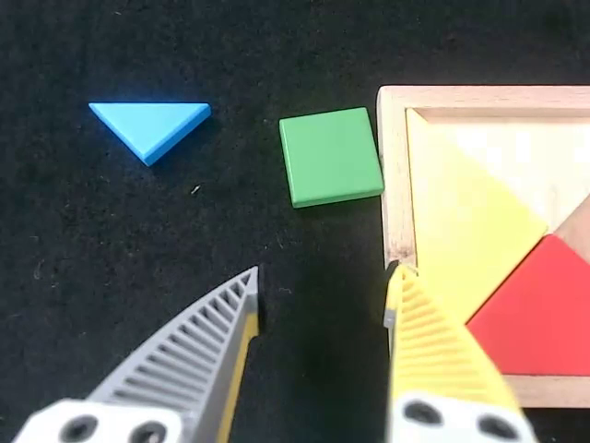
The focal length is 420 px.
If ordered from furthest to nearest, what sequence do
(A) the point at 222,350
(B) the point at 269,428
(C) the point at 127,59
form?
(C) the point at 127,59
(B) the point at 269,428
(A) the point at 222,350

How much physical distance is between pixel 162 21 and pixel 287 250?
11.5cm

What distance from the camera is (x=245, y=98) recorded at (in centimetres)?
17.5

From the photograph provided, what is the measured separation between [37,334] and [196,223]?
2.69 inches

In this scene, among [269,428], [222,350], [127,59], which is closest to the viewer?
[222,350]

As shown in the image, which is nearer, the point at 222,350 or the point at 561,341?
the point at 222,350

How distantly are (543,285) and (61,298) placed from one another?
174 mm

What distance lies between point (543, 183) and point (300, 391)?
121 millimetres

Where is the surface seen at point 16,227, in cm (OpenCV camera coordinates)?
(-10.3, 0.4, 16.0)

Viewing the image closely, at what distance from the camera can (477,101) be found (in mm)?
167

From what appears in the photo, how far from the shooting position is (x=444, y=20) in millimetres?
185

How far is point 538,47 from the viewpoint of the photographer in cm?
18.1

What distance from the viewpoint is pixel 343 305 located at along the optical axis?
0.153 m

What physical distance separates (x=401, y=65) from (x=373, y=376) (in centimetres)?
12.5

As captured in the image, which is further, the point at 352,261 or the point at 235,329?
the point at 352,261

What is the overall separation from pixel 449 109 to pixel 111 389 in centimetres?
15.0

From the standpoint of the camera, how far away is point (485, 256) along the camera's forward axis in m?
0.146

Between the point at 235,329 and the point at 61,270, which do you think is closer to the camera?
the point at 235,329

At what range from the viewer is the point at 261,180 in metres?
0.166

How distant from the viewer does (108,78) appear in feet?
0.580

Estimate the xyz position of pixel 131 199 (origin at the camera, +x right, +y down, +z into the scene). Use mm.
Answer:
(-60, -6, 163)

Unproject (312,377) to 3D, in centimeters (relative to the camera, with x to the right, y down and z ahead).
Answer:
(0.9, 5.7, 14.7)

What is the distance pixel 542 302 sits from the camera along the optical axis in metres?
0.149
